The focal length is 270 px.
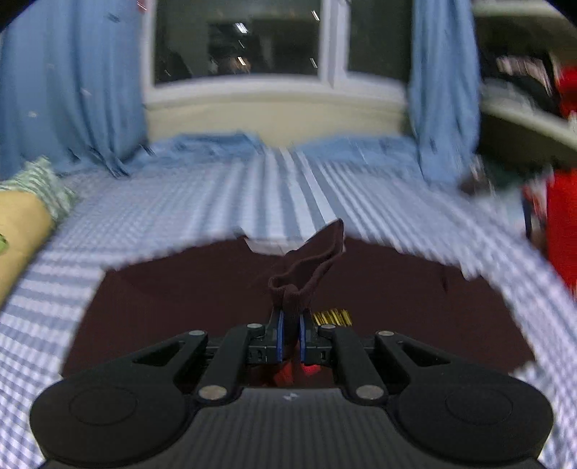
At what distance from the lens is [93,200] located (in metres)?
0.664

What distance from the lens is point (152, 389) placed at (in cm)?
5.5

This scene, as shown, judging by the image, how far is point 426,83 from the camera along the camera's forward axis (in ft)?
2.552

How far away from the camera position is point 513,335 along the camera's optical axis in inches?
10.68

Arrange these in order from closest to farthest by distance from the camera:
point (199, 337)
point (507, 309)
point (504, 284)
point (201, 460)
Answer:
point (201, 460), point (199, 337), point (507, 309), point (504, 284)

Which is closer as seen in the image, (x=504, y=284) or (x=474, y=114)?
(x=504, y=284)

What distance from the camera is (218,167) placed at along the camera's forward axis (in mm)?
857

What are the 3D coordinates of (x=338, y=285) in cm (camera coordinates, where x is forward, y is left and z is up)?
(40.0, -7.0, -5.3)

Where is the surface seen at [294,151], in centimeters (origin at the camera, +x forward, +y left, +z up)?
(102.0, -1.1, 39.0)

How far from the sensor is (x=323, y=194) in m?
0.688

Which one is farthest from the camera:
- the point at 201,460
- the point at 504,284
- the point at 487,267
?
the point at 487,267

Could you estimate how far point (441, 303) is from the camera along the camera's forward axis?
0.358m

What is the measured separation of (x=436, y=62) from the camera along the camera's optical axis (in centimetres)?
70.6

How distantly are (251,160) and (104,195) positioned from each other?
53.3 cm

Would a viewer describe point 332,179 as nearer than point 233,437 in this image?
No

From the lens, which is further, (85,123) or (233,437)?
(85,123)

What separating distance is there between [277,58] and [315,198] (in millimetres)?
788

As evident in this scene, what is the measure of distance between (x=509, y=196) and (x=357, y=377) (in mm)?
950

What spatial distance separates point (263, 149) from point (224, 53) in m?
0.505

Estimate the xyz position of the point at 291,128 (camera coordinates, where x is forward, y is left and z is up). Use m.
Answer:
(1.041, 0.001, 0.505)

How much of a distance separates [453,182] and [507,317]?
2.200 ft

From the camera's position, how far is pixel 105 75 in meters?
0.624

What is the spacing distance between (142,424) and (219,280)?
0.363 m
